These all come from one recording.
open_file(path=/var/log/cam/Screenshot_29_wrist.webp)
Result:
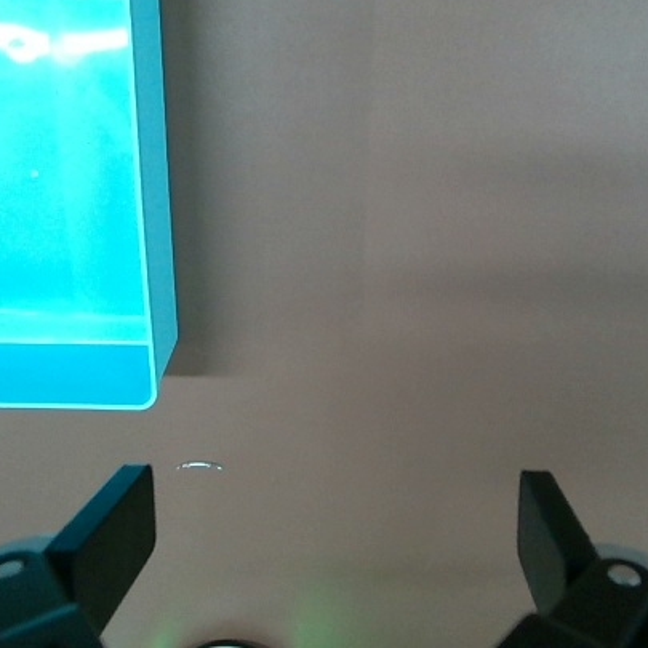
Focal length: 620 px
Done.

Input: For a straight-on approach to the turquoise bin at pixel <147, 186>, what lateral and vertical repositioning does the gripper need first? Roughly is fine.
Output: 16 cm to the left, 10 cm up.
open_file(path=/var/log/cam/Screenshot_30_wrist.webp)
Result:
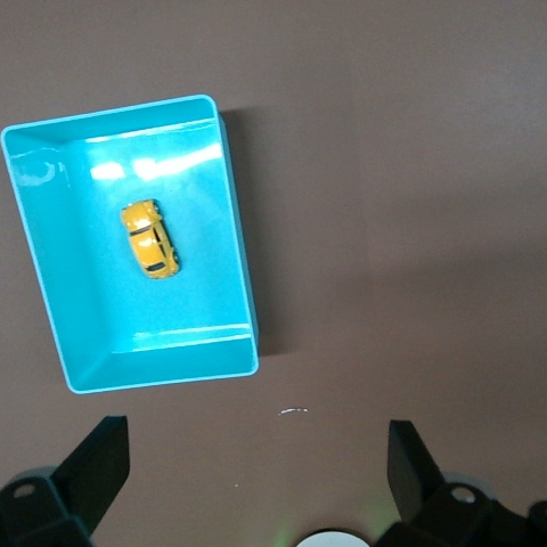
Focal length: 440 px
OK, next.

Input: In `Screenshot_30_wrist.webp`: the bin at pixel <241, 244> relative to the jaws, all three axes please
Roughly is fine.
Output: 5 cm to the left, 7 cm up, 40 cm forward.
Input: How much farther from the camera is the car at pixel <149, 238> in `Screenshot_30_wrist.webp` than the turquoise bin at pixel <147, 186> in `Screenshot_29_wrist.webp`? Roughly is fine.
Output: 10 cm.
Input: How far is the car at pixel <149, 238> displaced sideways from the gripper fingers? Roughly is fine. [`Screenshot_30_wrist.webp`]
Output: 16 cm to the left.
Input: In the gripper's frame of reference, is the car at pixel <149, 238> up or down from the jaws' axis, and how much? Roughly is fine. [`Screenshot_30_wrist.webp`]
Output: 8 cm up.
